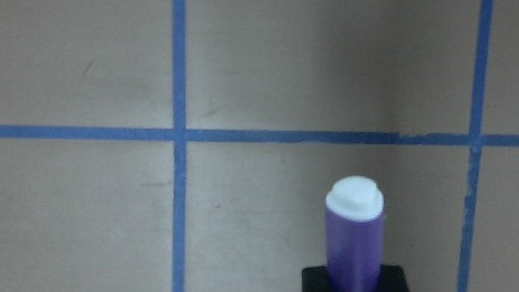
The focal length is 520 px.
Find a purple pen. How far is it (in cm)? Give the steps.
Location: (355, 200)
Opposite edges: (329, 277), (378, 277)
Size in pixels = 378 - 329 = 49 px
Physical size ≈ 1.4 cm
Distance from the camera = focal length × physical size / size in pixels = 520 × 1.4 / 49 = 14.9 cm
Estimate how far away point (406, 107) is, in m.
0.42
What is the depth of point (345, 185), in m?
0.14
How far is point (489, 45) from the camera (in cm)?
41.8
